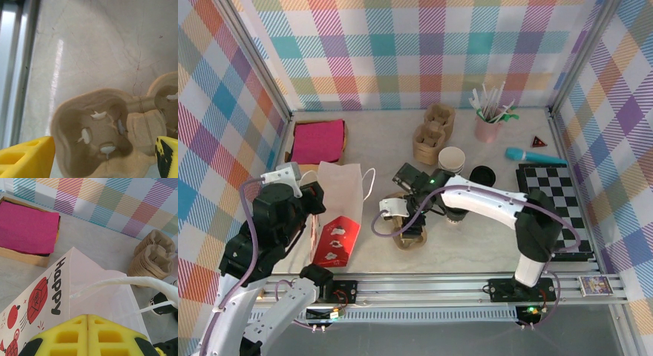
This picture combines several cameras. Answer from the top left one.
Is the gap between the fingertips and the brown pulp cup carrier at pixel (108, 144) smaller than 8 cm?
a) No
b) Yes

a) No

